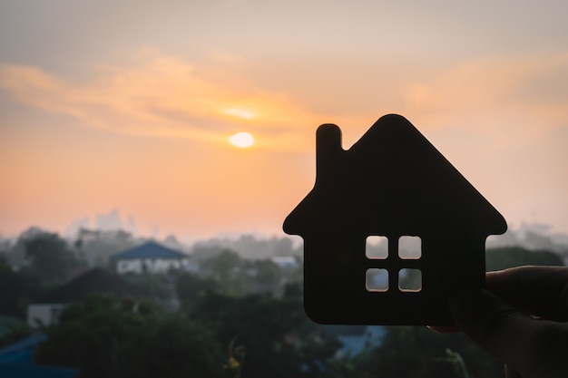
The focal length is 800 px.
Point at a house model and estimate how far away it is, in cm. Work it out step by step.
Position in the image: (389, 228)
Opposite edges: (378, 120), (398, 323)
Size in the image = √((398 - 378)² + (323 - 120)²) = 204 px
True size ≈ 8.7 cm
Distance from the camera = focal length × true size / size in the image = 800 × 8.7 / 204 = 34.1 cm
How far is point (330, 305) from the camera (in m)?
0.341
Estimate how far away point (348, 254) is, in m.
0.341
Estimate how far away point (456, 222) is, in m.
0.343
